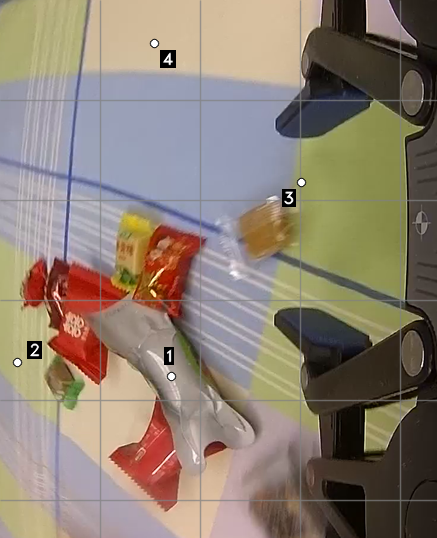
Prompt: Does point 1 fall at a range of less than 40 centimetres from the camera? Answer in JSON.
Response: {"value": true}

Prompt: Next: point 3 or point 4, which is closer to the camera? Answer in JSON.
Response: {"value": "point 3"}

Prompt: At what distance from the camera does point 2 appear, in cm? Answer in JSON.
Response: {"value_cm": 39.4}

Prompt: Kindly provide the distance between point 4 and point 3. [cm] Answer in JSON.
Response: {"value_cm": 12.5}

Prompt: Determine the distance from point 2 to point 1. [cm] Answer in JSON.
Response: {"value_cm": 23.9}

